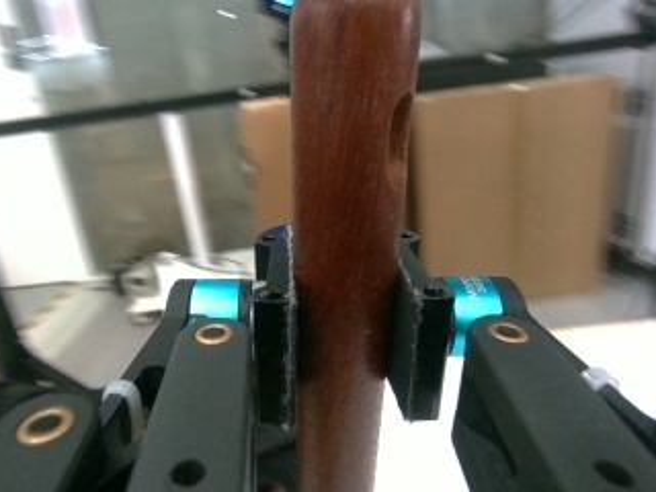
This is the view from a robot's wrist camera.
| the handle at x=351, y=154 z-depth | 77 mm |
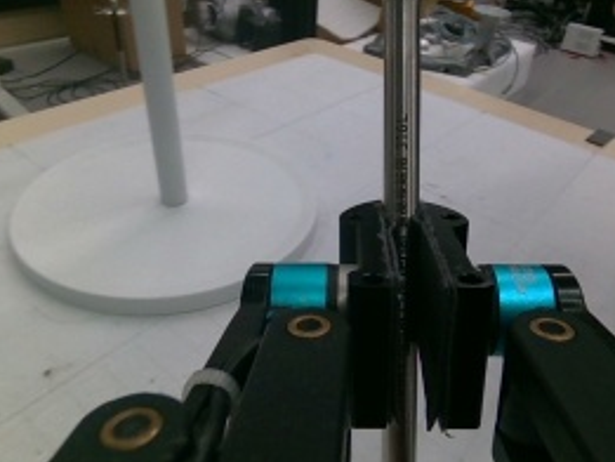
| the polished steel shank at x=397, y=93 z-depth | 95 mm |
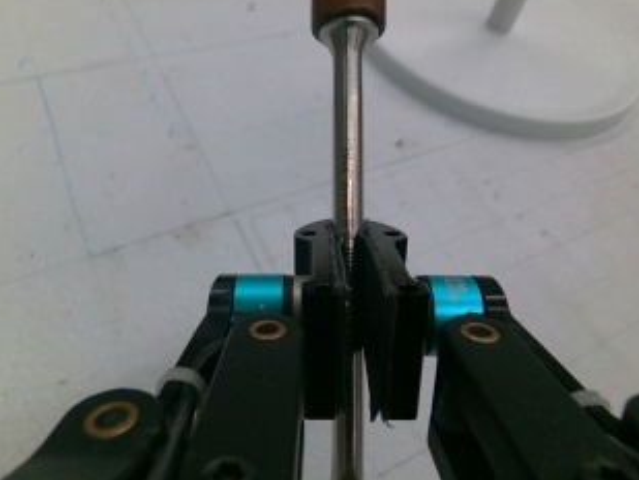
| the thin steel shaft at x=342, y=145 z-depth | 97 mm |
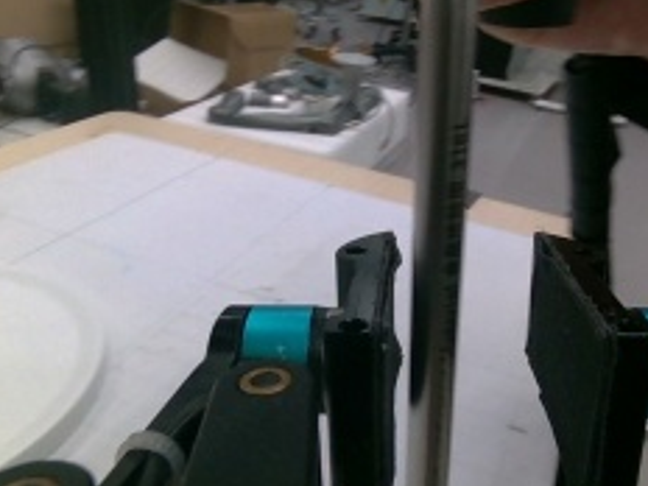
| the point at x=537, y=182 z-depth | 2334 mm |
